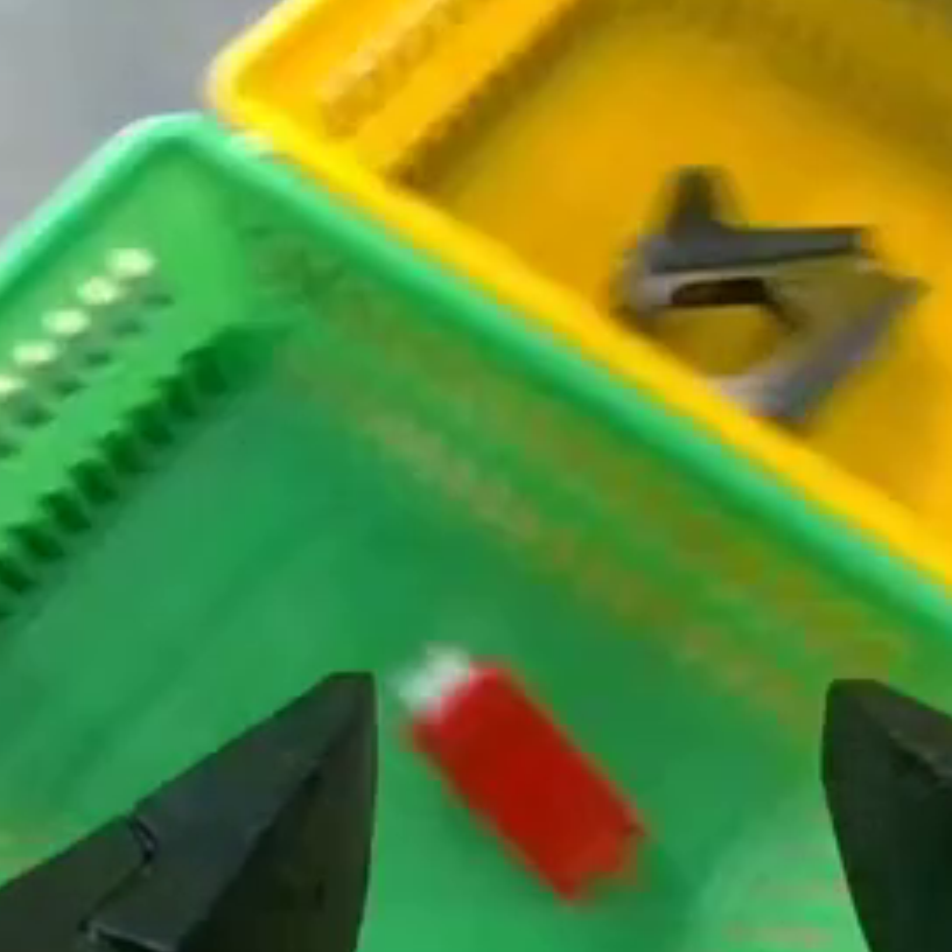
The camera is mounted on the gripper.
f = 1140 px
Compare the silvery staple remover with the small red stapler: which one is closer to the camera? the small red stapler
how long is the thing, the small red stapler ~4.5 cm
